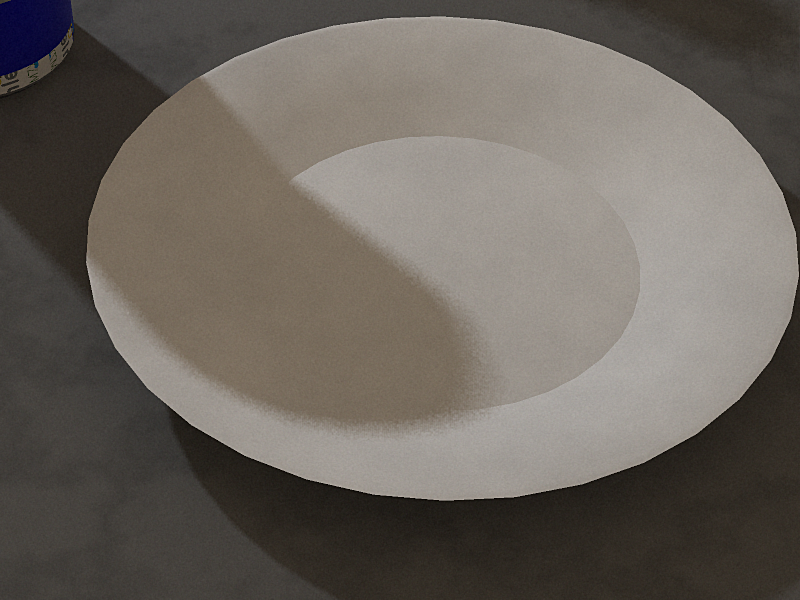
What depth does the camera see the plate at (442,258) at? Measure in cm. 63.4 centimeters
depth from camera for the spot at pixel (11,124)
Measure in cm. 68.7 centimeters
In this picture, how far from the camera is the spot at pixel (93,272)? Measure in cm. 60.3 centimeters
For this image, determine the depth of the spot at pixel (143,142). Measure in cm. 65.0 centimeters
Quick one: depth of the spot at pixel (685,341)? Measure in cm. 59.8 centimeters
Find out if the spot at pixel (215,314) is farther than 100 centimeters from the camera No
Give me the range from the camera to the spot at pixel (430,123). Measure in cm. 68.1 centimeters
